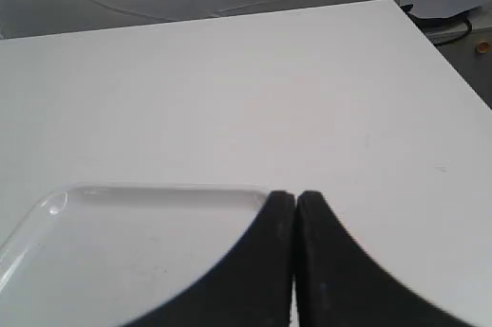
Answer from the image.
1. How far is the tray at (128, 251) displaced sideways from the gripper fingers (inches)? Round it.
4 in to the left
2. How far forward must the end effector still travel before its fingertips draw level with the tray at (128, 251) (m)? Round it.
About 0.18 m
